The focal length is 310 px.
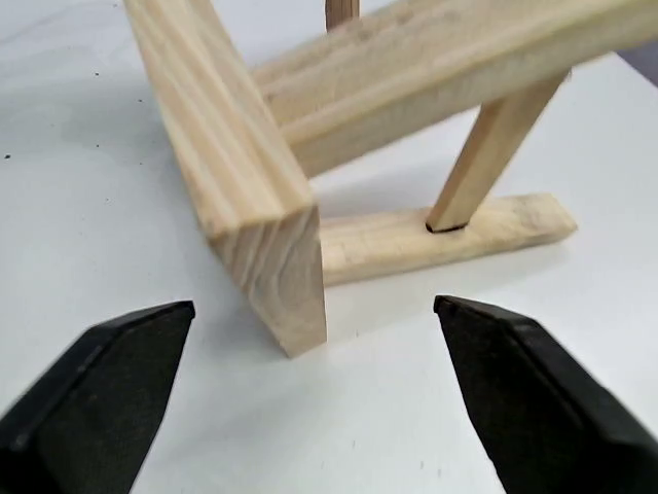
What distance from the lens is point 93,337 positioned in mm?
65

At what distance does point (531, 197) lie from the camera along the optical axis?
0.209 meters

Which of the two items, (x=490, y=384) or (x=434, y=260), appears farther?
(x=434, y=260)

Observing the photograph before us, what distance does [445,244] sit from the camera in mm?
190

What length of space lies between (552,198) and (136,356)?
0.249 meters

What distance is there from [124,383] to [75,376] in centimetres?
1.2

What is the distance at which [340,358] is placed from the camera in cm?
16.7

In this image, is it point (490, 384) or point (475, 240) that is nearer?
point (490, 384)

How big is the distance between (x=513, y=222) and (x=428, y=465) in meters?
0.151

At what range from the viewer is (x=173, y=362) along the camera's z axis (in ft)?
0.289

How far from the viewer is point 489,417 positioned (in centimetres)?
7.2

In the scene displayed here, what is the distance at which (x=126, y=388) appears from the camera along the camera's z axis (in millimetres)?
68

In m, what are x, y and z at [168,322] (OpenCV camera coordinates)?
(-0.043, 0.014, 0.084)

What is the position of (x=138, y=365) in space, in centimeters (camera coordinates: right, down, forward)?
(-4.3, 2.2, 7.1)

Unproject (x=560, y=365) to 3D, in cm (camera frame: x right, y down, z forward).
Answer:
(4.3, 1.7, 5.7)

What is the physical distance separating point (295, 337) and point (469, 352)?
0.243ft

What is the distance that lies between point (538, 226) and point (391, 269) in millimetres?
101

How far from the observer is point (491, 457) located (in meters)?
0.071

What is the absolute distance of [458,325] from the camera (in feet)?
0.289
